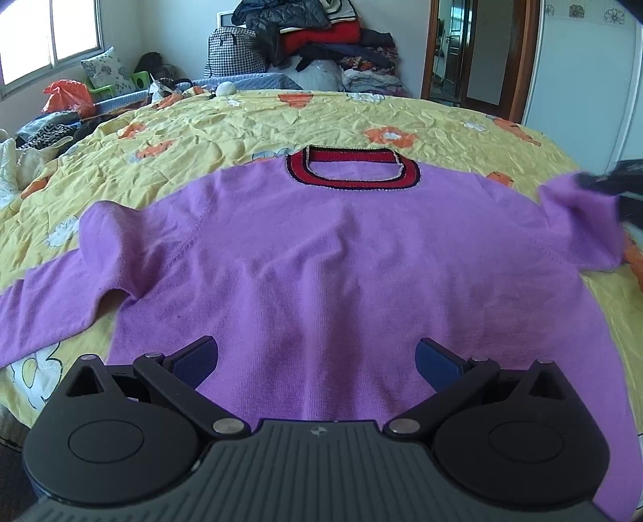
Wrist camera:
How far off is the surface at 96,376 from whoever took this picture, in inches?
About 2.7 in.
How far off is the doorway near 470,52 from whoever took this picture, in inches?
About 109.5 in.
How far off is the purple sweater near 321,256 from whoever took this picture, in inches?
About 10.0 in.
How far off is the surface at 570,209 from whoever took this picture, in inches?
About 11.0 in.
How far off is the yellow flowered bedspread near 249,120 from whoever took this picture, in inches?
About 21.5 in.
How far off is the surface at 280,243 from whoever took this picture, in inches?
About 11.0 in.
